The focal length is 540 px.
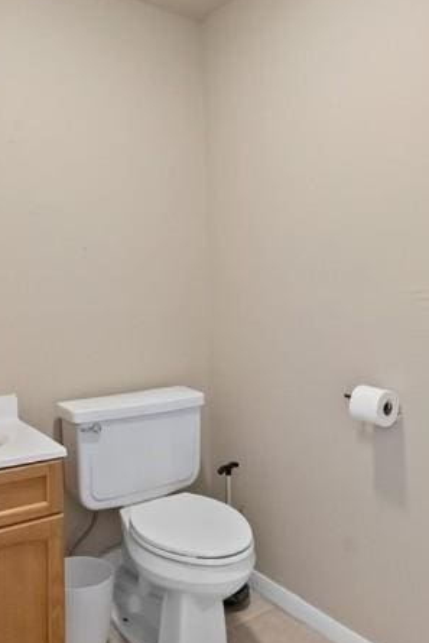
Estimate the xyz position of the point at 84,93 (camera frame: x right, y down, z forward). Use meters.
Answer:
(-0.50, -0.88, 2.06)

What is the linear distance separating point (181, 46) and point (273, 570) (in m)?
2.21

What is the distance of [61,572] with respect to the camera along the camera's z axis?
1538 millimetres

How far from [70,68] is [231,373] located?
1372mm

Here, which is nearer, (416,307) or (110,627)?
(416,307)

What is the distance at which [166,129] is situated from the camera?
2.29 m

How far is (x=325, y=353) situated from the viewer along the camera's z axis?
1.90 metres

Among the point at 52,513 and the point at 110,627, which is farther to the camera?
the point at 110,627

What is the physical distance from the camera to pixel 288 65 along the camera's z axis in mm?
1971

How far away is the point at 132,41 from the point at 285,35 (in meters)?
0.64

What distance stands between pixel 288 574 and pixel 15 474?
117 cm

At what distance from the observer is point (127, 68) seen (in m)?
2.17

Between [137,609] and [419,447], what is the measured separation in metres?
1.15

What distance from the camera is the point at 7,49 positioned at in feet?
6.19

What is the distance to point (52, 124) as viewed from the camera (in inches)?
78.5

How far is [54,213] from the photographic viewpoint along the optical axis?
6.59ft

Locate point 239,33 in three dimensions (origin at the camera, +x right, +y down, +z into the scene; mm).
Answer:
(101, -1180, 2180)

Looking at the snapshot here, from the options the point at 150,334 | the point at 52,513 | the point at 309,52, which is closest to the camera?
the point at 52,513

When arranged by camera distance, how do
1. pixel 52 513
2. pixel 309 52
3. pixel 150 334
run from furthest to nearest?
pixel 150 334 > pixel 309 52 > pixel 52 513

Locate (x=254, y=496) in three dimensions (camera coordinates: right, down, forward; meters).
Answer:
(0.17, 0.71, 2.23)

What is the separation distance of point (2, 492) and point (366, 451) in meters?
1.11

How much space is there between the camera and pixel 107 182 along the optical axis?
7.00ft

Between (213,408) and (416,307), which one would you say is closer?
(416,307)
